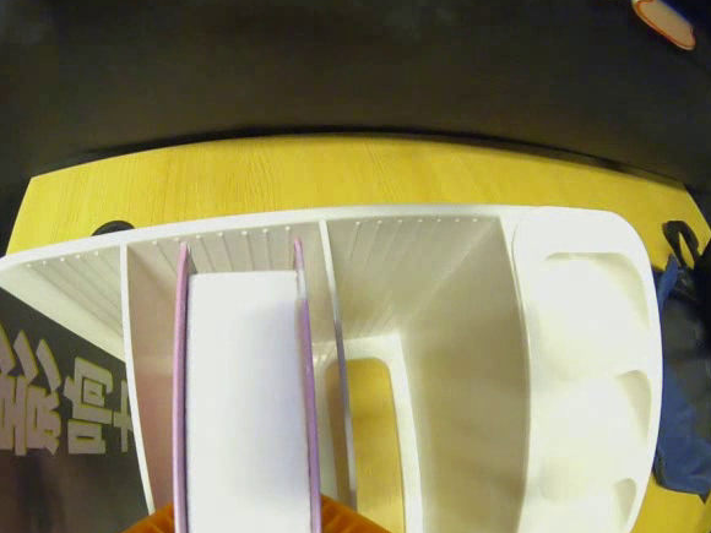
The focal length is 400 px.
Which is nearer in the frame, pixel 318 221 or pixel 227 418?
pixel 227 418

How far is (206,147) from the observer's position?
15.08 inches

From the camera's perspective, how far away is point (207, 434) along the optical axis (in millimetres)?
85

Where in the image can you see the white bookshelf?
[573,379]

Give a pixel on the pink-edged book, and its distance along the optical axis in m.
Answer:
[248,464], 0.084 m

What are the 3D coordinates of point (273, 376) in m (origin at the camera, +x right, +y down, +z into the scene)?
(-0.021, 0.034, 0.100)

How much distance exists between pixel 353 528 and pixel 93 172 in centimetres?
43.4

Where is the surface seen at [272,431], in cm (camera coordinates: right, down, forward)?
(-2.0, 4.8, 9.1)

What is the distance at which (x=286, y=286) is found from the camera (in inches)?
4.60

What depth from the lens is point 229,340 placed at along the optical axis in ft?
0.335

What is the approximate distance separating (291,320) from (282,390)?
2.3 centimetres

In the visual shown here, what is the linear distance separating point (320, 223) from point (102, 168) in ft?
1.095

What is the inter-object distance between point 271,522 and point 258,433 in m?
0.027

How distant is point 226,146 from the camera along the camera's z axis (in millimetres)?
388

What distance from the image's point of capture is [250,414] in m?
0.092

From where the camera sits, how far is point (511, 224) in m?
0.178

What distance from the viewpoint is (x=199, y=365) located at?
0.313ft
